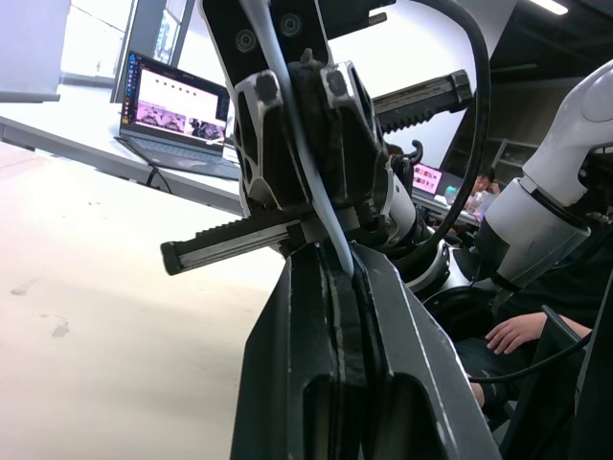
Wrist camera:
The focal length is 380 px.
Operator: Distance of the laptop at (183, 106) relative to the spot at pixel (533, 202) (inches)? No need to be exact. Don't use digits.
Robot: forty-one inches
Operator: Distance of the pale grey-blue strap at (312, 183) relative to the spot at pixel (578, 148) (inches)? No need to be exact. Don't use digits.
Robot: nine inches
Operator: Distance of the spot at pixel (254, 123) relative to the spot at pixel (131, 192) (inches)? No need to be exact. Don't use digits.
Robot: twenty-two inches
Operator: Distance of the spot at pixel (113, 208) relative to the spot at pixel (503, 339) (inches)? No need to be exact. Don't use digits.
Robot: thirty-five inches
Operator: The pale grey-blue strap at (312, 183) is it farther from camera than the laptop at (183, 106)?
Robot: no
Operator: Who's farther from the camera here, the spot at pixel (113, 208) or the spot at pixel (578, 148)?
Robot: the spot at pixel (113, 208)
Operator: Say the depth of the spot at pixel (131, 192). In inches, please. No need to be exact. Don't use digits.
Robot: twenty-two inches
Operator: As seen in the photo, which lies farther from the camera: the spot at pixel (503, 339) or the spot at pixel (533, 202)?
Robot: the spot at pixel (503, 339)
